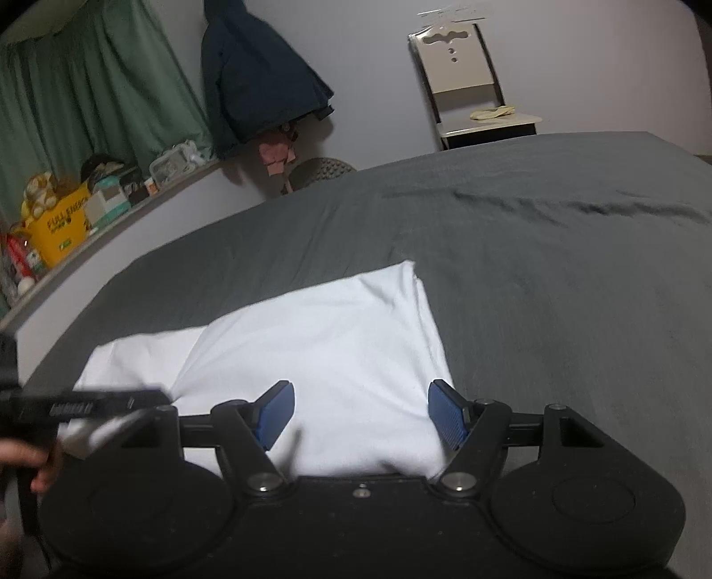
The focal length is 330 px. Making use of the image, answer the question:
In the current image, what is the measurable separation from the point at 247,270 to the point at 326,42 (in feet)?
4.936

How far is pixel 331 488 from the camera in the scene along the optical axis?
6.0 centimetres

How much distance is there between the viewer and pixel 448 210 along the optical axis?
36.9cm

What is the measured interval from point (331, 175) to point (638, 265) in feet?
5.469

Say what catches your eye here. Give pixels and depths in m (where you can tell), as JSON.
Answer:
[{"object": "chair", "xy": [472, 89], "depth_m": 1.261}, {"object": "dark jacket", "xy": [258, 76], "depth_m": 1.082}, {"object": "cluttered ledge", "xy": [67, 214]}]

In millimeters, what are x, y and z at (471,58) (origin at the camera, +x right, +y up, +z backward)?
(504, 1168, -1166)

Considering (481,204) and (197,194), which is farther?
(197,194)

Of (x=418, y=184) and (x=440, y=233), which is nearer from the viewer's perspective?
(x=440, y=233)

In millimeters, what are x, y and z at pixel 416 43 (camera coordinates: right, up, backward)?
(248, 1237, -1174)

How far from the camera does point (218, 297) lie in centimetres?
39.5

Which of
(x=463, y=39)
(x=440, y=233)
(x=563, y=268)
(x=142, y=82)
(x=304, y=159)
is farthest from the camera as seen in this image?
(x=304, y=159)

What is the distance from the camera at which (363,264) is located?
0.331 metres

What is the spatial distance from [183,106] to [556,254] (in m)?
1.508

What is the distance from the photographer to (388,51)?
125.8 centimetres

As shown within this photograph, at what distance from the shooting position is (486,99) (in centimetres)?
128.3

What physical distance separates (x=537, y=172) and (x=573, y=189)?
0.287 feet

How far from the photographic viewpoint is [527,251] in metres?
0.254

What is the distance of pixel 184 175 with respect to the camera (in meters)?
1.117
